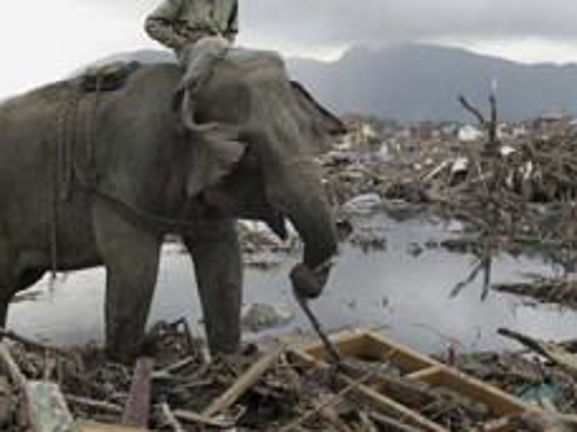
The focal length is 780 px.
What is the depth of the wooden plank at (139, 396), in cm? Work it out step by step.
Opposite edges: (146, 357), (133, 427)
Physical size ≈ 37.3 cm
Apparent size = √((146 − 133)² + (427 − 357)²) = 71 px
Distance = focal length × physical size / apparent size = 780 × 37.3 / 71 = 409.8 cm
